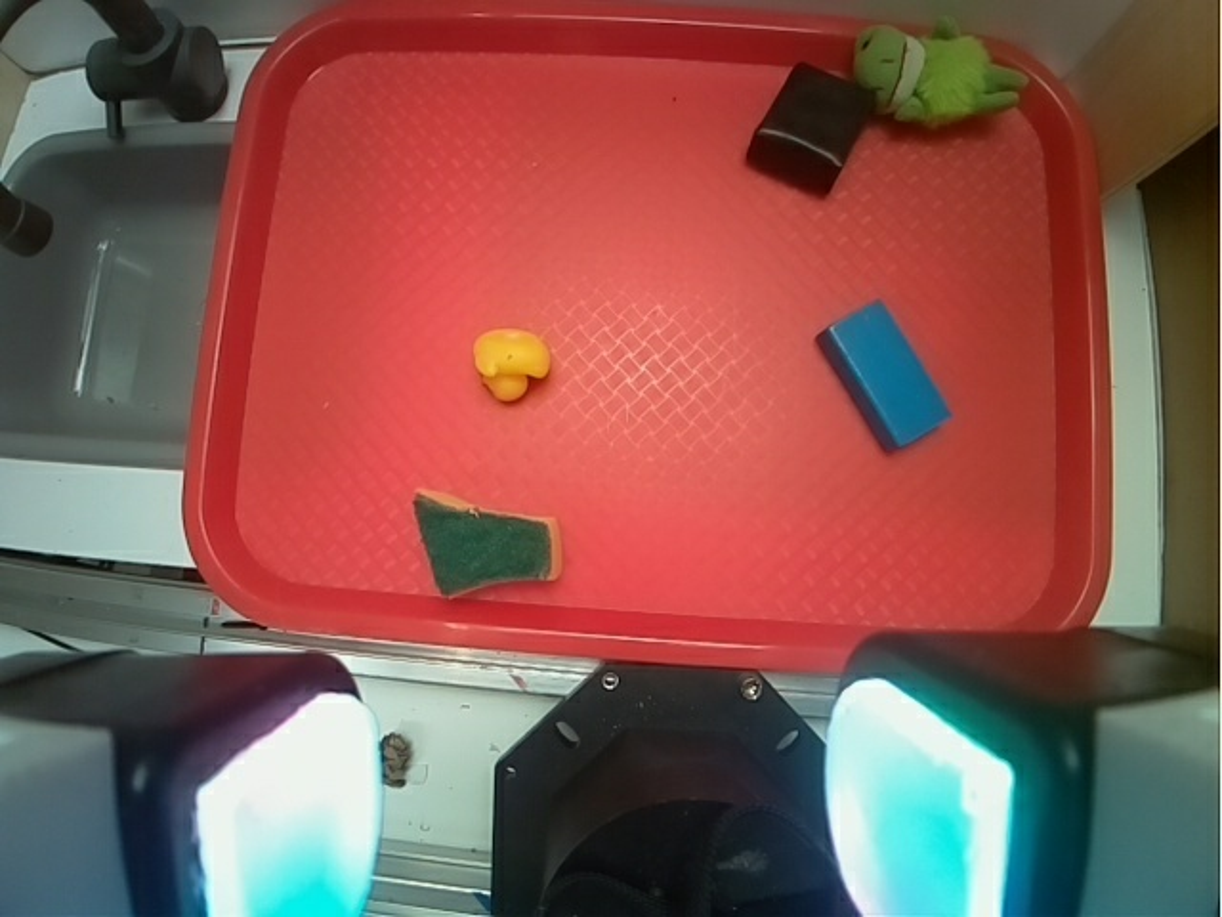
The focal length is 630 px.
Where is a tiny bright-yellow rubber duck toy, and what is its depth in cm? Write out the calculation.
Pixel: (510, 362)
Endpoints: (480, 377), (545, 344)
Size in the image = √((545 − 480)² + (377 − 344)²) = 73 px
Actual size ≈ 3.0 cm
Distance from the camera = focal length × actual size / size in the image = 630 × 3.0 / 73 = 25.9 cm
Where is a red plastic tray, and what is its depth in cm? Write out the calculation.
Pixel: (650, 232)
Endpoints: (211, 300), (1106, 364)
Size in the image = √((1106 − 211)² + (364 − 300)²) = 897 px
Actual size ≈ 39.3 cm
Distance from the camera = focal length × actual size / size in the image = 630 × 39.3 / 897 = 27.6 cm
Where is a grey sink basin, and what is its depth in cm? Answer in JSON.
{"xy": [98, 323], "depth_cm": 29.2}
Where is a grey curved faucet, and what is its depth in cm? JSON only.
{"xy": [144, 60], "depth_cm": 26.1}
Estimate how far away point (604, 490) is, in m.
0.274
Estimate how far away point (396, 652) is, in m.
0.273
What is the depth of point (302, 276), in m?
0.286
